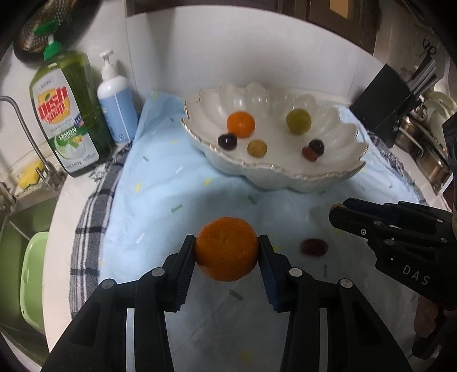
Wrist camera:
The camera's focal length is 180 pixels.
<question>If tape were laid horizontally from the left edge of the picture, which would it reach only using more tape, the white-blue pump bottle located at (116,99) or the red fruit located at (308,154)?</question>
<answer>the red fruit</answer>
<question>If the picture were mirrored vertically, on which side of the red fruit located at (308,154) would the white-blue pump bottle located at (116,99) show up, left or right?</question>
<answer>left</answer>
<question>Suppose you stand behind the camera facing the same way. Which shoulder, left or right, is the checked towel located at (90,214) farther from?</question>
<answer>right</answer>
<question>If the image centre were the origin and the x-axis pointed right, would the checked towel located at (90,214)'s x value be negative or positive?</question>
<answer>negative</answer>
